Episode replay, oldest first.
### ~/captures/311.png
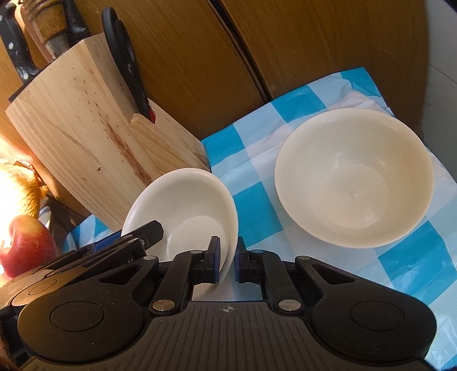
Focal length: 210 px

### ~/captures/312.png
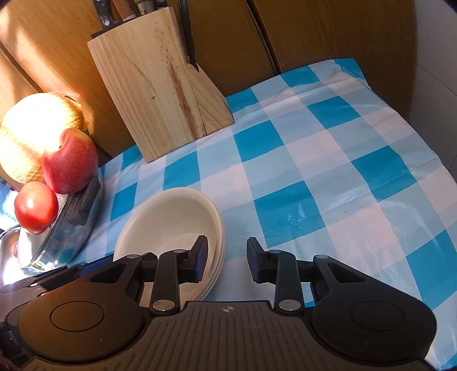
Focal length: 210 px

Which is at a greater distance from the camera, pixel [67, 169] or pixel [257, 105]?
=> Pixel [257, 105].
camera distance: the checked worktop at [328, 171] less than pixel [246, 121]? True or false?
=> True.
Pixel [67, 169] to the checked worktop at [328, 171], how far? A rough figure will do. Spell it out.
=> Thirty centimetres.
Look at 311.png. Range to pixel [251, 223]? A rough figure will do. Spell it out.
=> Nineteen centimetres.
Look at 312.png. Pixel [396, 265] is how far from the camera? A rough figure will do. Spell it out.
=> Thirteen centimetres.
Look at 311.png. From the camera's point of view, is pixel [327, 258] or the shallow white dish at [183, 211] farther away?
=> The shallow white dish at [183, 211].
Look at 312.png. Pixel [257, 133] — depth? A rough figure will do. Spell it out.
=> Twenty-seven centimetres.
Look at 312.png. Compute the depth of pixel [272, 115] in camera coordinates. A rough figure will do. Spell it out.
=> Twenty-eight centimetres.
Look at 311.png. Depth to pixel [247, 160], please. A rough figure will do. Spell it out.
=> Twenty-three centimetres.
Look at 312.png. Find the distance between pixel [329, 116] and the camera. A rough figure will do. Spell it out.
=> Twenty-four centimetres.
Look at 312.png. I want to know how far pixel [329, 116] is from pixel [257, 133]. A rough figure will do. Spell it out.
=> Ten centimetres.
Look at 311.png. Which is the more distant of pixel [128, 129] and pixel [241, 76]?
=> Pixel [241, 76].
